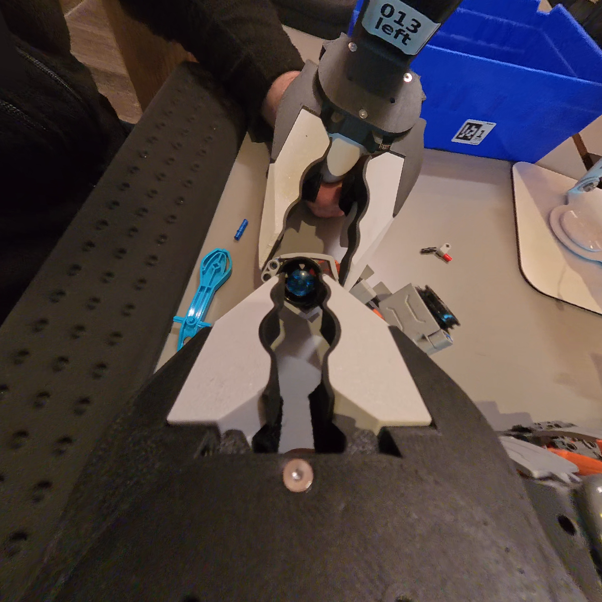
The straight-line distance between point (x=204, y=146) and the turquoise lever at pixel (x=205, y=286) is 16 centimetres.
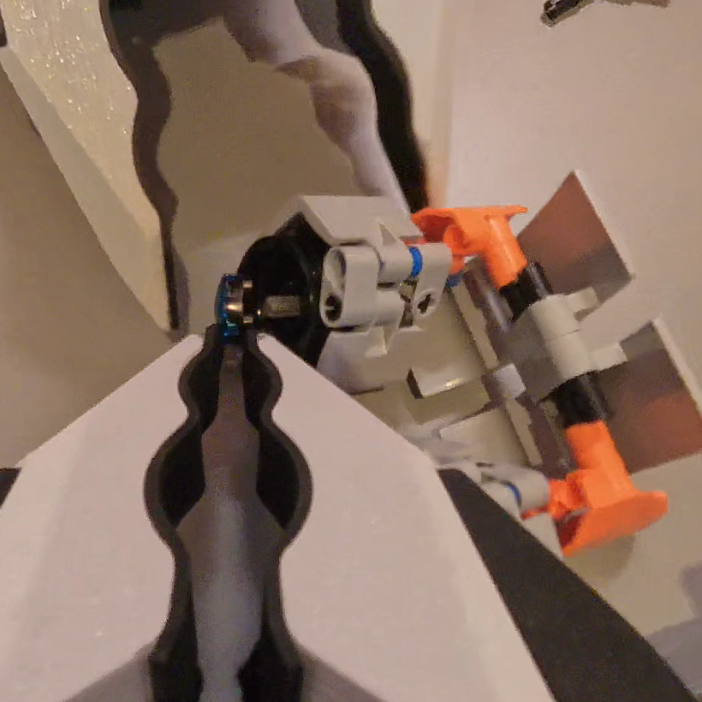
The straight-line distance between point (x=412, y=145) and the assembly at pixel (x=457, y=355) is 5 centimetres.
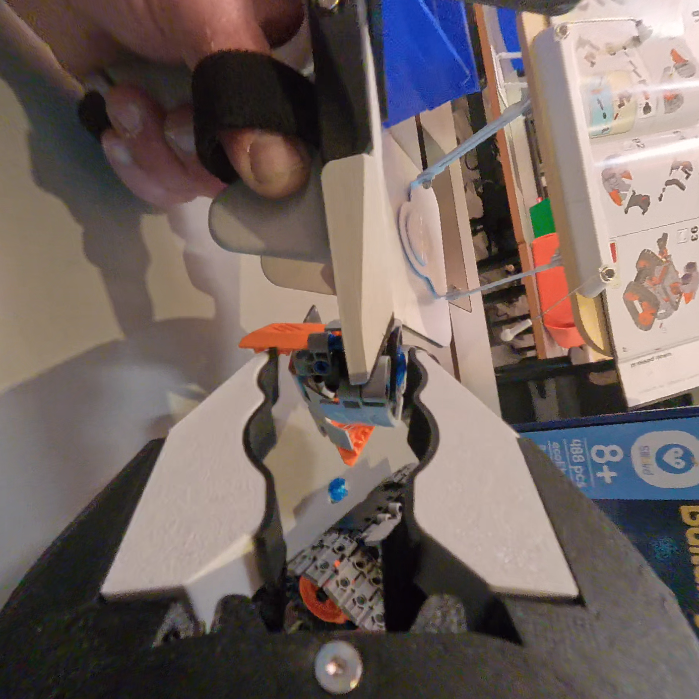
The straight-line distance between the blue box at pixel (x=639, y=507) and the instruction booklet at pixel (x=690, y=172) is 29 centimetres.
